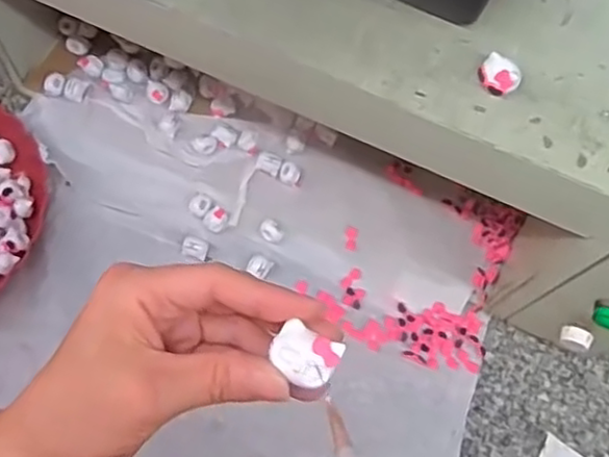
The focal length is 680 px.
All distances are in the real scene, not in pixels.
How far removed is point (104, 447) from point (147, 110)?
527mm

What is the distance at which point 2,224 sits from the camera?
2.166 feet

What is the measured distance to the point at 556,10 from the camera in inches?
18.81

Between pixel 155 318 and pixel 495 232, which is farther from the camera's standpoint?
pixel 495 232

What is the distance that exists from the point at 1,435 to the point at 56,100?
20.68 inches

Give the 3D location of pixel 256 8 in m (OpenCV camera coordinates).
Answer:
(-0.033, -0.152, 0.458)

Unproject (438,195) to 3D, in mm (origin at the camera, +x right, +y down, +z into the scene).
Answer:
(141, -36, 727)

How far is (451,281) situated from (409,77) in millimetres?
302

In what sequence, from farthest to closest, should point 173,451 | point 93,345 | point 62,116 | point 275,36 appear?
point 62,116, point 173,451, point 275,36, point 93,345

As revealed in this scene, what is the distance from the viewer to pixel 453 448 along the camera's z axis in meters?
0.657

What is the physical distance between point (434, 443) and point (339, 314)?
14.8 centimetres

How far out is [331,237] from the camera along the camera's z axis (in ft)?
2.313

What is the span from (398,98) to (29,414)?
29.6 centimetres

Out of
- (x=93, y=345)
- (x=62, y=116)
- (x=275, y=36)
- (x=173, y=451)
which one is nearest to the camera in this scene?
(x=93, y=345)

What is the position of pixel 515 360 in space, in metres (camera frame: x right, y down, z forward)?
(0.208, 0.130, 0.695)

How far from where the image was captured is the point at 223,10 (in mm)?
458

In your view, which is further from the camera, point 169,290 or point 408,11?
point 408,11

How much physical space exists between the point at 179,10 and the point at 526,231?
1.395 feet

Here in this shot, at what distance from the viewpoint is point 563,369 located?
69.8cm

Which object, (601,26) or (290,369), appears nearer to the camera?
(290,369)

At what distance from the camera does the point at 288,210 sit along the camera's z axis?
705 millimetres

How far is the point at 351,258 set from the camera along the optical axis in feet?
2.311

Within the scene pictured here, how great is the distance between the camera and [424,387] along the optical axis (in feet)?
2.211
